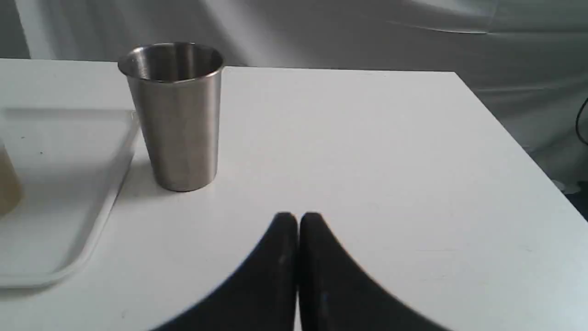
measured distance the steel cup at (177, 115) to the tray at (69, 193) - 5 inches
longest extent of the steel cup - 5 inches
width of the steel cup - 3 inches
